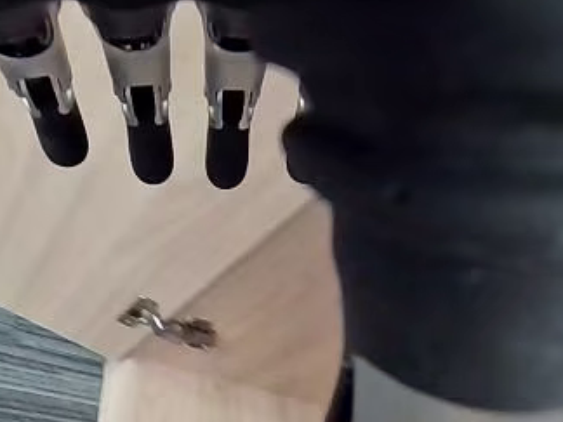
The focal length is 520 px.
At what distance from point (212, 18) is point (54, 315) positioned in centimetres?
50.5

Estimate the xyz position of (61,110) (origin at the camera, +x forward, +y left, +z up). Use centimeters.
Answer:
(15.4, 6.5, 3.0)

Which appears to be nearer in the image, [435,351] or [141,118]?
[435,351]

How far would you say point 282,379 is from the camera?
0.653m

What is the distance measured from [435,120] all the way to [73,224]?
1.431 ft

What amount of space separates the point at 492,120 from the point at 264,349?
562mm

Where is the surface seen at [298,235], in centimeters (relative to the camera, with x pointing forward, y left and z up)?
(43.1, -1.3, -2.0)

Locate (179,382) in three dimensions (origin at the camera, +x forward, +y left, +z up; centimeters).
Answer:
(61.1, 12.2, -20.8)

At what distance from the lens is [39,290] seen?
20.37 inches

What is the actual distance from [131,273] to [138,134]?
333mm

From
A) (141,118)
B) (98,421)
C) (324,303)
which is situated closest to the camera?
(141,118)

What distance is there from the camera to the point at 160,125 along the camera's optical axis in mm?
171

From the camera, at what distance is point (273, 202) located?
1.318 ft

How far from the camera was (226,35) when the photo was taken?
0.412 feet

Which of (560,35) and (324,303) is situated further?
(324,303)

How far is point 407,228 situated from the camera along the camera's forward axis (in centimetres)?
4.9

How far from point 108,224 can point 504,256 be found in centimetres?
42.2

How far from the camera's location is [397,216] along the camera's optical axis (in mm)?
50

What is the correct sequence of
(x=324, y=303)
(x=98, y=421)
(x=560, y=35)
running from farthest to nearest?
(x=98, y=421), (x=324, y=303), (x=560, y=35)

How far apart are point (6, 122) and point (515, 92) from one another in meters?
0.398

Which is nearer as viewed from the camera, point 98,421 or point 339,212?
point 339,212

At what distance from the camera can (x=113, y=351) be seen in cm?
58.5

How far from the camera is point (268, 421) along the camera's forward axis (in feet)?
2.172
